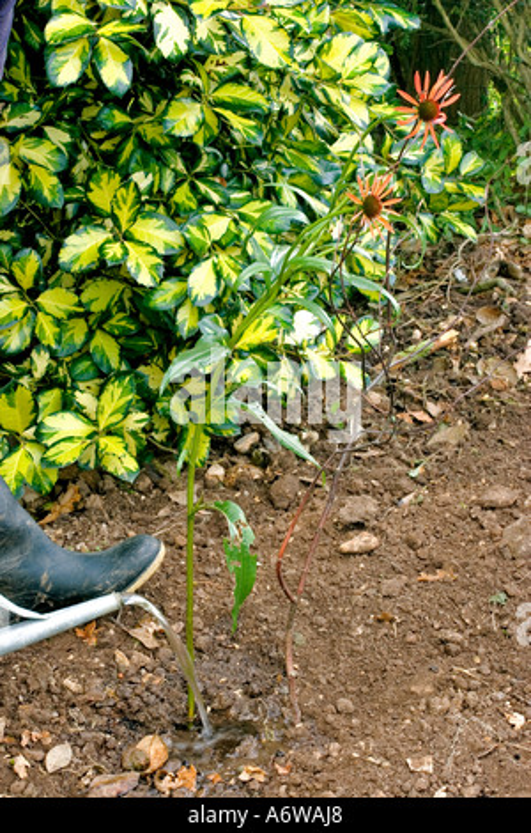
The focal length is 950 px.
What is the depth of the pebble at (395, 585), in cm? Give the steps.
Endpoints: (380, 586), (404, 586)
Real size ≈ 5.1 cm
Size in the image = 404 − 380 = 24 px
Depth = focal length × real size ÷ size in the image = 950 × 5.1 ÷ 24 = 201.9 cm
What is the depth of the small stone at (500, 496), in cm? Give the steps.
Endpoints: (478, 497), (518, 497)
Real size ≈ 9.3 cm
Size in the image = 518 − 478 = 40 px
Depth = focal length × real size ÷ size in the image = 950 × 9.3 ÷ 40 = 220.9 cm
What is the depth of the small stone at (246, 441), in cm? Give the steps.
Endpoints: (236, 452), (258, 432)
Real size ≈ 7.8 cm
Size in the image = √((258 − 236)² + (452 − 432)²) = 30 px
Depth = focal length × real size ÷ size in the image = 950 × 7.8 ÷ 30 = 247.0 cm
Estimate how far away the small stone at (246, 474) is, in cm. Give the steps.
Endpoints: (224, 485), (262, 470)
Real size ≈ 10.3 cm
Size in the image = √((262 − 224)² + (485 − 470)²) = 41 px
Depth = focal length × real size ÷ size in the image = 950 × 10.3 ÷ 41 = 238.7 cm
